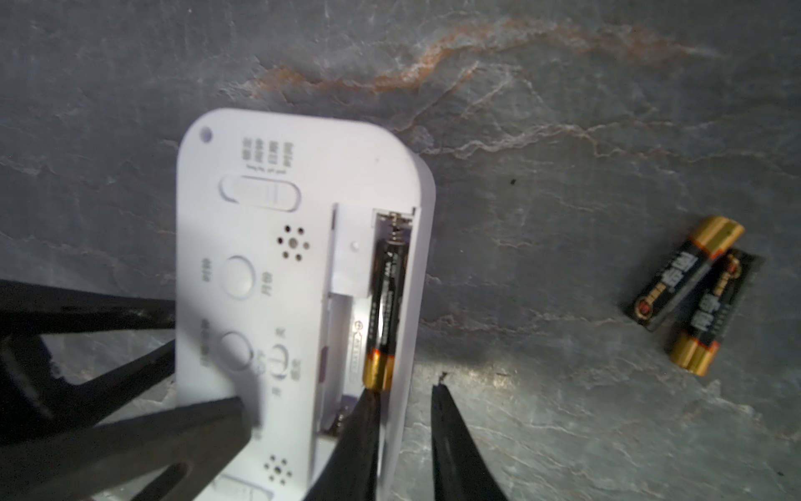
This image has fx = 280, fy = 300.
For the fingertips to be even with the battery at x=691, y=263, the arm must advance 2.2 cm.
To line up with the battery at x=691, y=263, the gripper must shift right.
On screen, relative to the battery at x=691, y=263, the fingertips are lower.
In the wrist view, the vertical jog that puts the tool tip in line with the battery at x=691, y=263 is 3.9 cm up.
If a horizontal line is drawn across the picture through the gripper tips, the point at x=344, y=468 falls below it.
